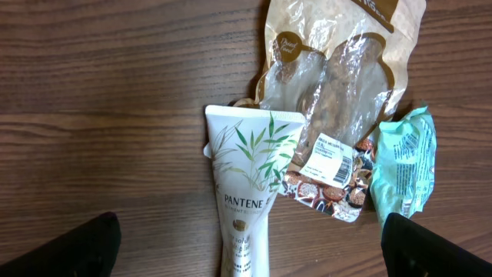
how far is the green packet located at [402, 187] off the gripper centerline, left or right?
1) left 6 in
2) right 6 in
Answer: 2) right 6 in
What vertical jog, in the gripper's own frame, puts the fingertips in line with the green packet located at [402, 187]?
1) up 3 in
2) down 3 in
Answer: 2) down 3 in
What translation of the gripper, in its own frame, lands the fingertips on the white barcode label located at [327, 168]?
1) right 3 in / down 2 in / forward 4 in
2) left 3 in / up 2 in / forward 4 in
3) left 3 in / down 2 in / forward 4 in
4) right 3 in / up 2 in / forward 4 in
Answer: 1) right 3 in / down 2 in / forward 4 in
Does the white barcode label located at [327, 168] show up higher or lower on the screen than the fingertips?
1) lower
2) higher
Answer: 2) higher
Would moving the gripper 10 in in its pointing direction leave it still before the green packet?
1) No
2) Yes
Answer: 1) No
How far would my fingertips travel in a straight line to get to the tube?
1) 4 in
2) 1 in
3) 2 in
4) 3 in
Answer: 1) 4 in
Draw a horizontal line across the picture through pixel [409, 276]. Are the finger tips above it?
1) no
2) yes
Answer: 2) yes
